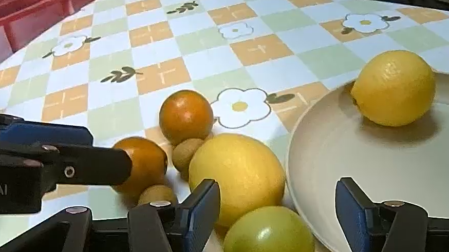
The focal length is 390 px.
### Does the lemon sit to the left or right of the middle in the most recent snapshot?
right

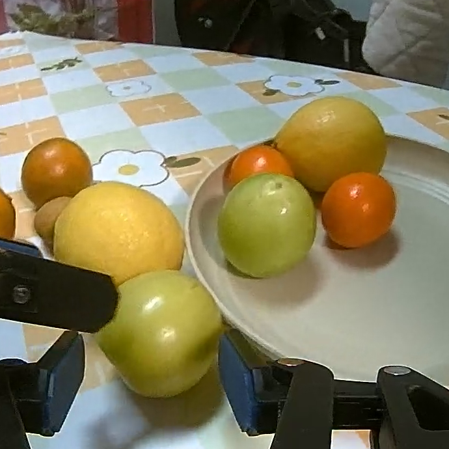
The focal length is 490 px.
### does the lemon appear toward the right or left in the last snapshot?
left

